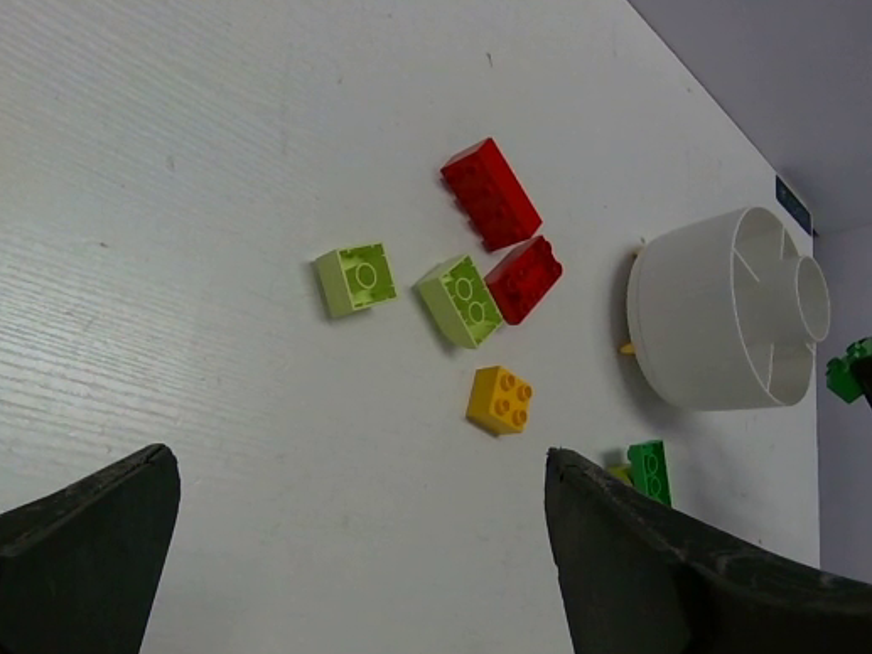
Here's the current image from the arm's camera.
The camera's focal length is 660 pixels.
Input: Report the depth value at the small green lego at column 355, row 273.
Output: 33.2 cm.
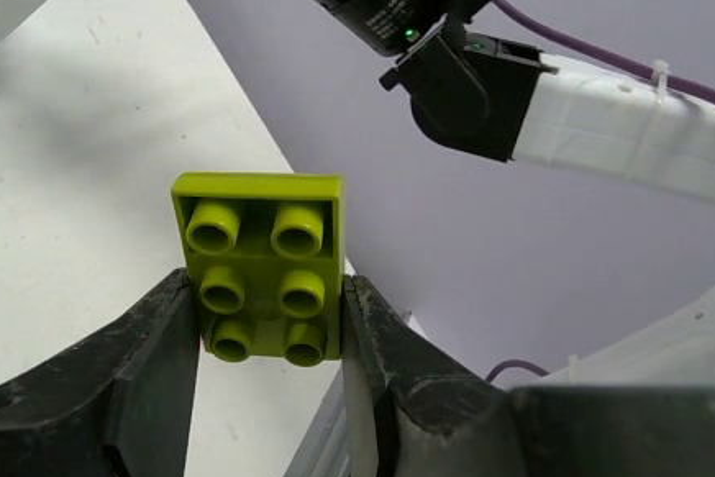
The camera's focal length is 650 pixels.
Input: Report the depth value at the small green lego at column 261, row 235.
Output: 13.2 cm.
